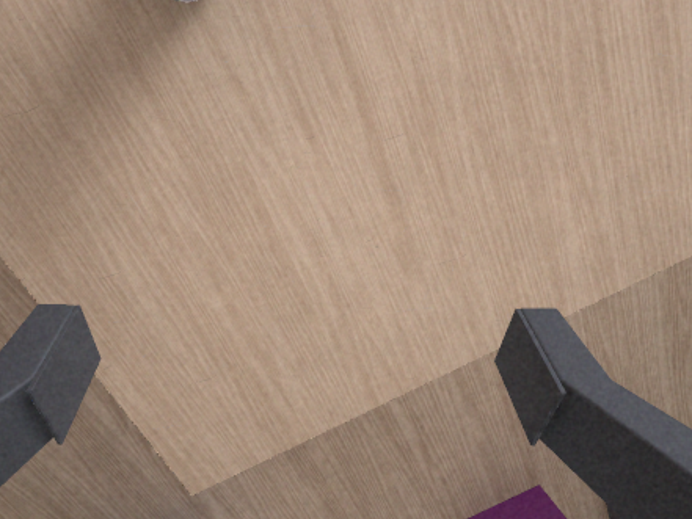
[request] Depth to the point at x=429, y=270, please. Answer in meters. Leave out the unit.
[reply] 0.405
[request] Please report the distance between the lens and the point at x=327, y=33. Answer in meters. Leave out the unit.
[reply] 0.325
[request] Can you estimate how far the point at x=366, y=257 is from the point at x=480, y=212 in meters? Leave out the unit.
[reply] 0.104
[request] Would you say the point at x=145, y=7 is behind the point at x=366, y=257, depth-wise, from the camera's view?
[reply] no
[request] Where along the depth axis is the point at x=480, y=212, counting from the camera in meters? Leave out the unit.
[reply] 0.399
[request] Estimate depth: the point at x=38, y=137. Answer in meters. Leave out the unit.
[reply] 0.299
